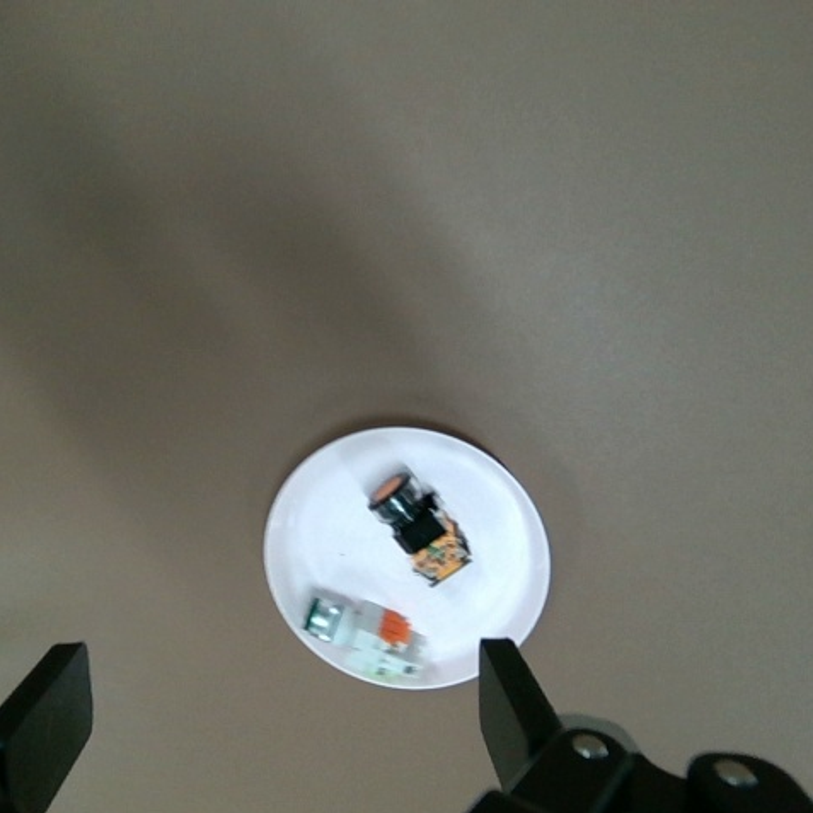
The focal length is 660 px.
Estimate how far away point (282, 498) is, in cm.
43.9
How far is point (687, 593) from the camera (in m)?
0.417
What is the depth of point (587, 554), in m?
0.424
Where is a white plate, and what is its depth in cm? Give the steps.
Pixel: (326, 544)
Endpoints: (265, 558), (547, 558)
Size in the image = 547 - 265 = 282 px
Actual size ≈ 18.6 cm
Depth = focal length · actual size / size in the image = 660 · 18.6 / 282 = 43.5 cm
